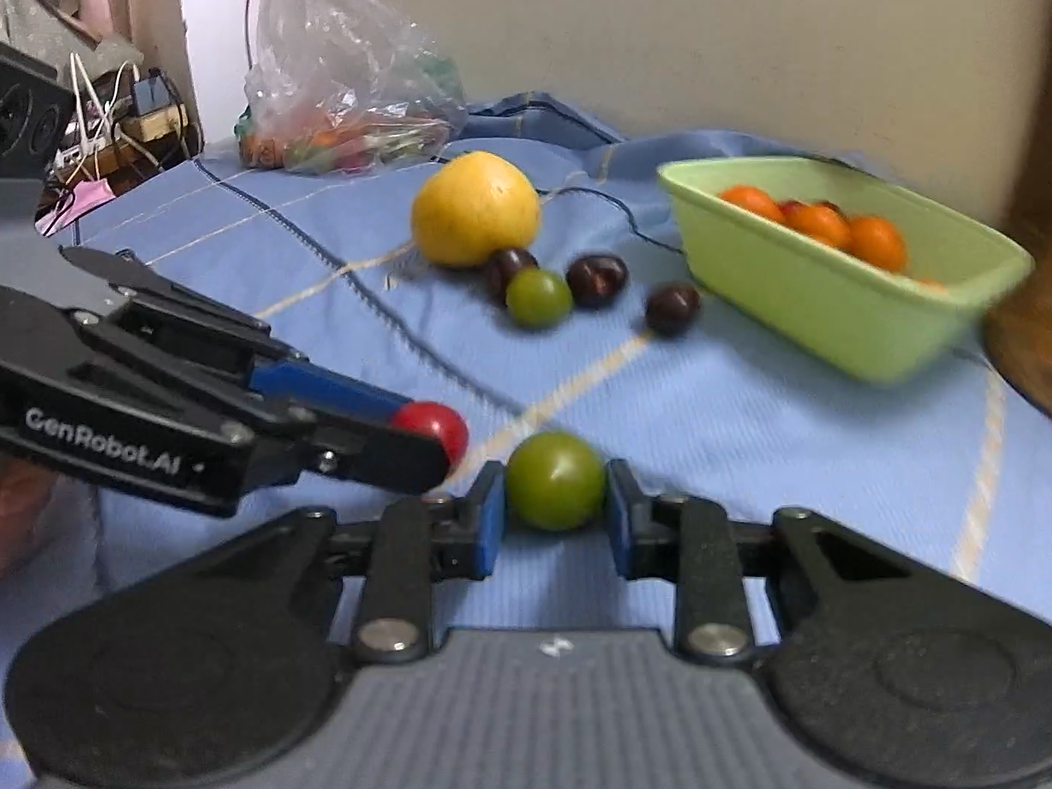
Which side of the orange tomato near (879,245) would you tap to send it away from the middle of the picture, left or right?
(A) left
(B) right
A
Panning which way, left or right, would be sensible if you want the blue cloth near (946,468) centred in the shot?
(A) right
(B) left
A
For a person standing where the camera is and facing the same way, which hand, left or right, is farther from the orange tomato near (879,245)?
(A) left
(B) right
A
